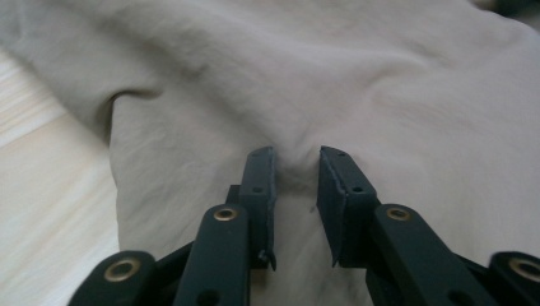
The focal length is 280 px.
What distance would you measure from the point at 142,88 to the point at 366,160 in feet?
0.338

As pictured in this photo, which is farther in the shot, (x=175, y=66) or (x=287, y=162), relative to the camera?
(x=175, y=66)

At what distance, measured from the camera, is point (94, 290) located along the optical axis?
0.051 metres

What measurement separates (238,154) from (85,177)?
6.3 cm

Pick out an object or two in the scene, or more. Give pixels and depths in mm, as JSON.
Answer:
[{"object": "cloth", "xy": [355, 82], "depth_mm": 145}]

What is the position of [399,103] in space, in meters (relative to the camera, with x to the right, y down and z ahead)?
(0.069, -0.026, 0.147)

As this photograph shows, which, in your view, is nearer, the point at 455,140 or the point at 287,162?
the point at 287,162

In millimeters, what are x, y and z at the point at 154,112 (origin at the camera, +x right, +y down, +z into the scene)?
(-49, -17, 117)

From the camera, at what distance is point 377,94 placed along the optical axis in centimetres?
14.8

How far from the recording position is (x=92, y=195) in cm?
11.0

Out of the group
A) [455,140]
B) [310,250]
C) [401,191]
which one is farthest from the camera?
[455,140]

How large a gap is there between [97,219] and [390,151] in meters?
0.126

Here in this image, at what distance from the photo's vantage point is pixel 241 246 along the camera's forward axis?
6.0 cm

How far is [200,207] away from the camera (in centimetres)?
9.5

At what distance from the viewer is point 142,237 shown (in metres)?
0.089

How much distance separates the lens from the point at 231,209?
0.239ft

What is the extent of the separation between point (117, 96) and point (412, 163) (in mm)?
134

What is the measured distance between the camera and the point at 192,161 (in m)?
0.104
